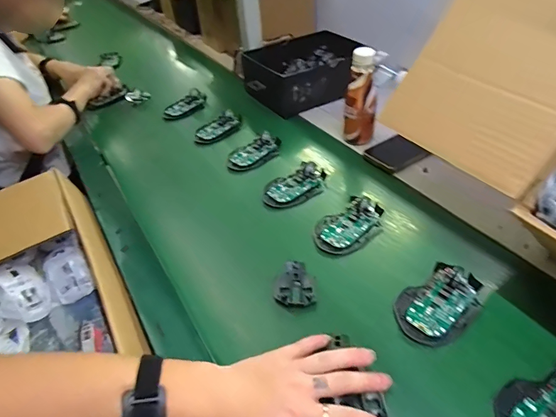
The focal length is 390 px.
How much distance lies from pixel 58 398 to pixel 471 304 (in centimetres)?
43.5

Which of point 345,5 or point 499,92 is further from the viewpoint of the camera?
point 345,5

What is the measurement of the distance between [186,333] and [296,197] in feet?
0.91

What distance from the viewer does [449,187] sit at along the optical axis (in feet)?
2.10

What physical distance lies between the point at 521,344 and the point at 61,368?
45.3 cm

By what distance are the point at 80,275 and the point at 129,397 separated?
310mm

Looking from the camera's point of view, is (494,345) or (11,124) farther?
(11,124)

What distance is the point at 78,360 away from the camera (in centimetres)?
32.9

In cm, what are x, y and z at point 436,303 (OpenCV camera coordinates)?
(18.3, 11.1, 46.5)

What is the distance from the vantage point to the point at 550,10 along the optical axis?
390mm

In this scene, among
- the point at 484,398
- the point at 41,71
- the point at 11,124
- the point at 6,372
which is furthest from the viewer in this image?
the point at 41,71

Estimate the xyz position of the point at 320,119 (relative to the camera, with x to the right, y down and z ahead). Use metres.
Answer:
(0.089, -0.193, 0.856)

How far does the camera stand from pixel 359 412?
13.99 inches

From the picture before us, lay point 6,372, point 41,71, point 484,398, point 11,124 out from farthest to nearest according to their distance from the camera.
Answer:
point 41,71 > point 11,124 > point 484,398 > point 6,372

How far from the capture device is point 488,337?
43.4 centimetres

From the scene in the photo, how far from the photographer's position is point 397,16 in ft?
3.38

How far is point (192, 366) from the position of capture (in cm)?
35.0

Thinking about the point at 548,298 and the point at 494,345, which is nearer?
the point at 494,345

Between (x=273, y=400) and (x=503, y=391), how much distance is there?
0.748ft

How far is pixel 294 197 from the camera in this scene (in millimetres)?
633

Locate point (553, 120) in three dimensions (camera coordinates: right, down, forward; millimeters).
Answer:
(255, -82, 381)

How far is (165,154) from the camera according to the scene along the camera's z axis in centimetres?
77.3

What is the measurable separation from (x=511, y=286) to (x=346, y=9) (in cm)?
78.0
